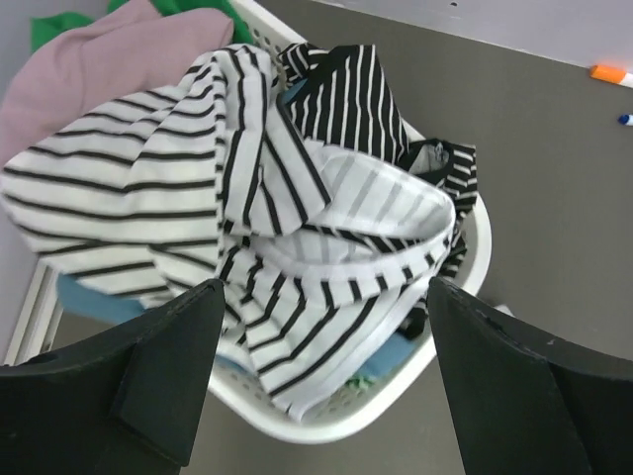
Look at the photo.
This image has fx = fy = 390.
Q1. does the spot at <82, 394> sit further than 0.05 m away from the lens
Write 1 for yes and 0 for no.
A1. 1

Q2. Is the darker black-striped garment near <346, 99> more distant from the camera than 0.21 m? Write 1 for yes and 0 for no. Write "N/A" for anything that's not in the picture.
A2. 1

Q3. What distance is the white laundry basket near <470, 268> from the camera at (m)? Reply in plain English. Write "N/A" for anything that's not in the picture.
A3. The camera is 0.286 m from the white laundry basket near <470, 268>.

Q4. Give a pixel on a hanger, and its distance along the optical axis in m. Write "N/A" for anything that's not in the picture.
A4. N/A

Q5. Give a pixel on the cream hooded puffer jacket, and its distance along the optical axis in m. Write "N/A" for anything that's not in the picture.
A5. N/A

